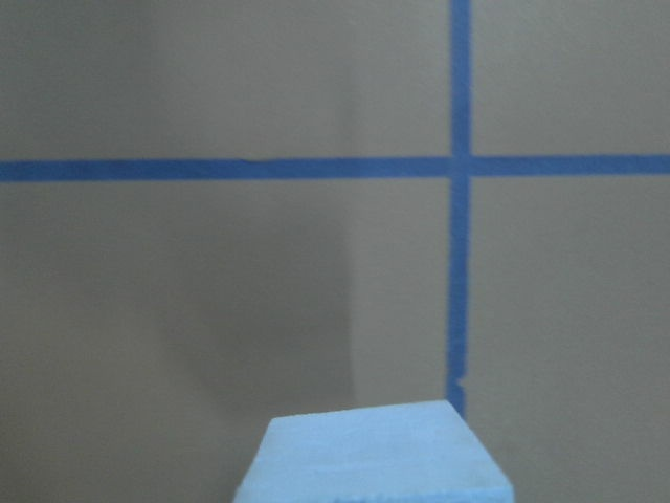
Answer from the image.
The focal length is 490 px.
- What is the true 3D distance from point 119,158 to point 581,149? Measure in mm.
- I get 213 mm.
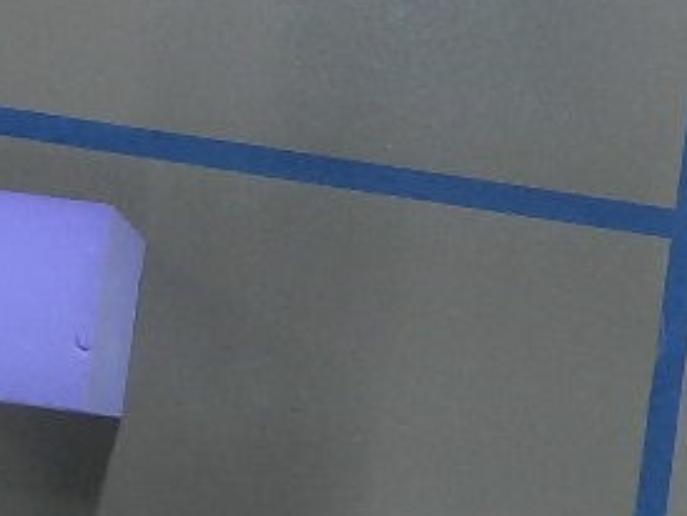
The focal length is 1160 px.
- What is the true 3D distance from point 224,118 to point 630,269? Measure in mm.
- I get 147 mm.
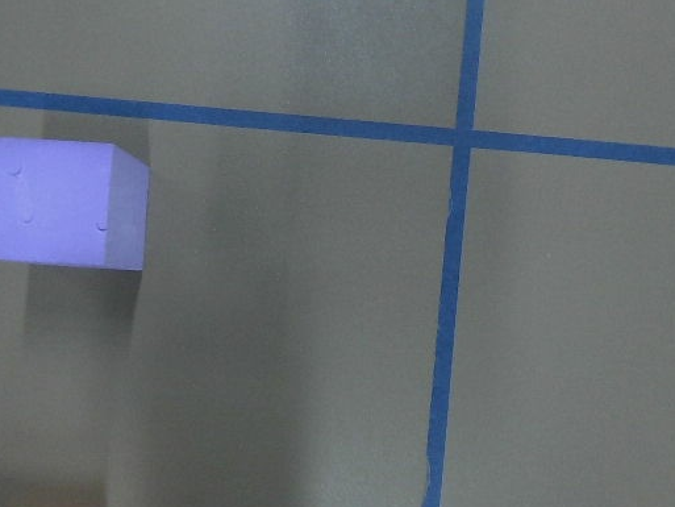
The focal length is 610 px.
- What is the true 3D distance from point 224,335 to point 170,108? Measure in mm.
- I get 137 mm.
